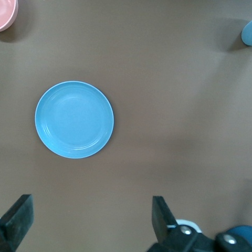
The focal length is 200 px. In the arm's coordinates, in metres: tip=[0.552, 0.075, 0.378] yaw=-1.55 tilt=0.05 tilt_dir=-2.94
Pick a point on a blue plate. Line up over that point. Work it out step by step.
Blue plate: pixel (74, 119)
Going straight down, the gripper lands at: (101, 125)
Error right in the picture: about -0.070 m
Error up in the picture: about 0.016 m
Picture right, in the arm's axes = (cos(yaw), sin(yaw)) = (cos(-1.55), sin(-1.55)) = (0.021, -1.000)
Picture up, in the arm's axes = (-sin(yaw), cos(yaw)) = (1.000, 0.021)
Move = error right * picture right + error up * picture up = -0.070 * (0.021, -1.000) + 0.016 * (1.000, 0.021) = (0.015, 0.070) m
New position = tip + move = (0.552, 0.075) + (0.015, 0.070) = (0.567, 0.145) m
Distance to move = sqrt(0.015^2 + 0.070^2) = 0.072 m
Lined up before moving (within 0.02 m)? 0.072 >= 0.02, so no
